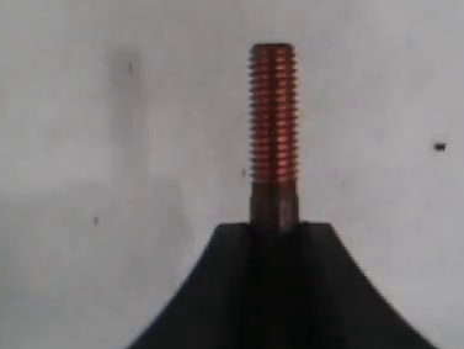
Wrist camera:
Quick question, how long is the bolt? 3.4cm
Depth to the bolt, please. 11.4cm
